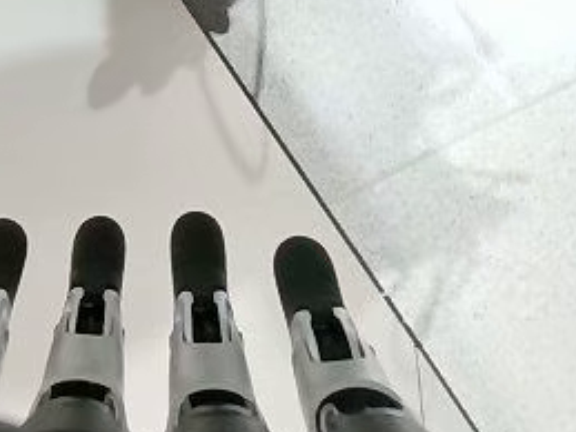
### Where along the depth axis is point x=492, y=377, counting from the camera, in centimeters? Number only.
71.5

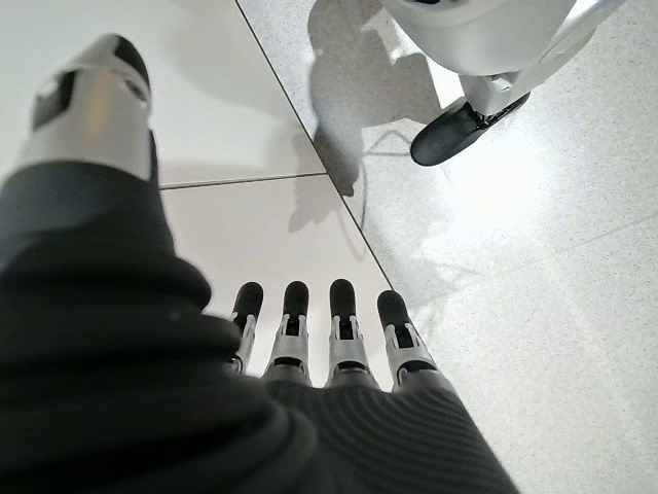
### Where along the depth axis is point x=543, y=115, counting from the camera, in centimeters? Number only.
51.9

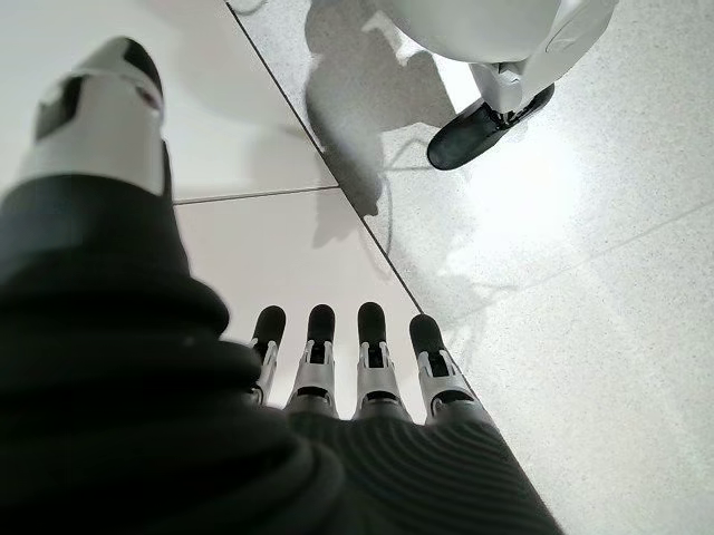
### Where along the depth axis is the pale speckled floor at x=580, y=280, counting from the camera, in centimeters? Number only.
56.2

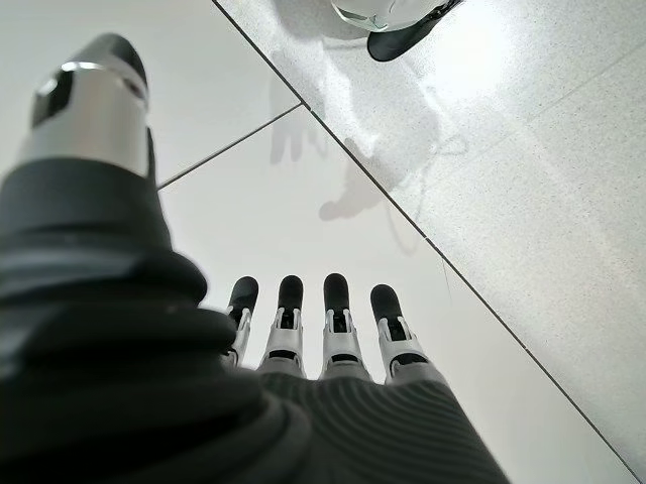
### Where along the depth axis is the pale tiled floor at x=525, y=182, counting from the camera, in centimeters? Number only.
62.8

